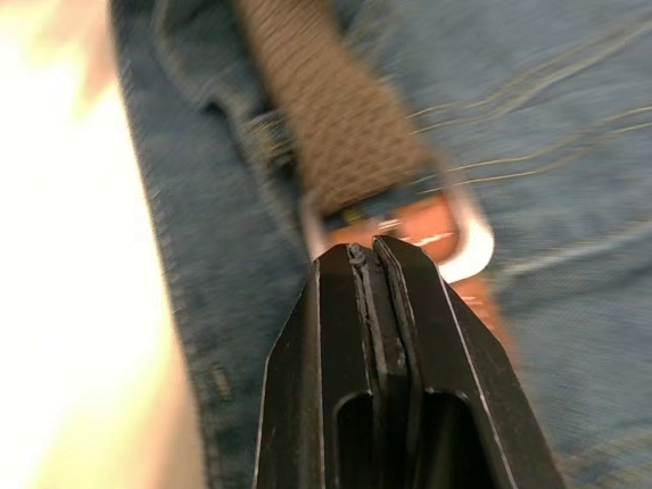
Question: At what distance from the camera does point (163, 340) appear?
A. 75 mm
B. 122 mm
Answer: B.

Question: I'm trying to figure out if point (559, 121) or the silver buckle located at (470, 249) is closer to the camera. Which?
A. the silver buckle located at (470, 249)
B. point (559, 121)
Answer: A.

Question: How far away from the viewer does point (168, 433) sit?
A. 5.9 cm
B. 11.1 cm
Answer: B.

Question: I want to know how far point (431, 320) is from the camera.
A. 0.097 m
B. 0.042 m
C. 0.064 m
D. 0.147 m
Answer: C.

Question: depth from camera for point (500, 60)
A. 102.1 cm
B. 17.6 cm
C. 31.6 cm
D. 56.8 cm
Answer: B.

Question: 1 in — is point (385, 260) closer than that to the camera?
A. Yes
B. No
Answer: B.

